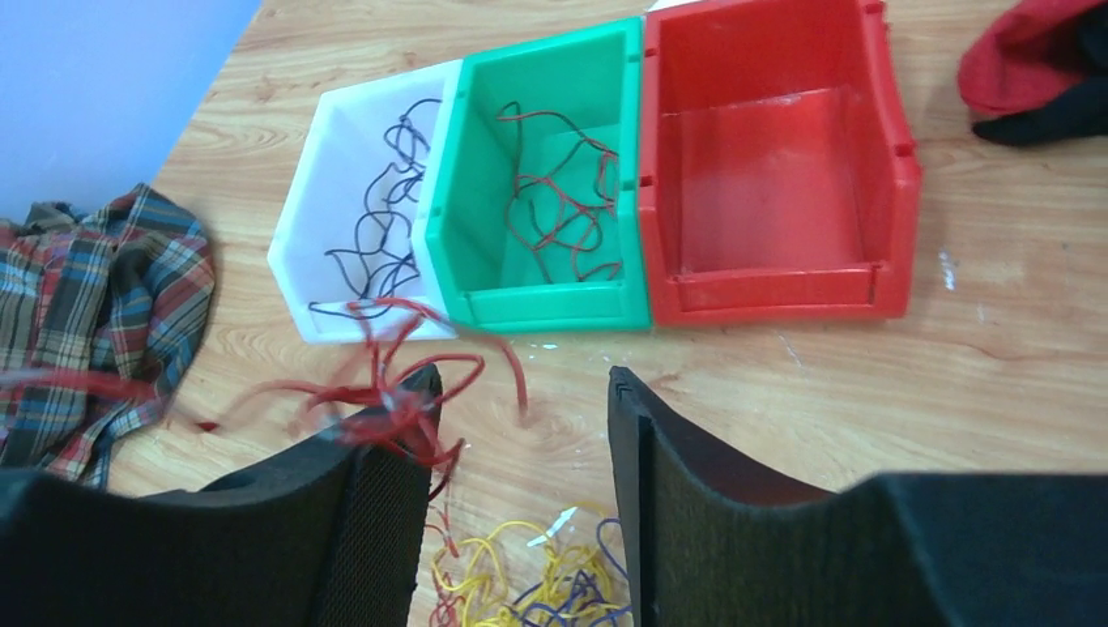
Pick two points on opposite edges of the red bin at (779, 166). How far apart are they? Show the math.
Real size: about 12.1 cm
Edge pixels: (640, 162), (917, 162)
Apparent size = 917 - 640 = 277 px
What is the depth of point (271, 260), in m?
0.362
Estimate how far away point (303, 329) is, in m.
0.380
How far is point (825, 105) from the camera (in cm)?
35.1
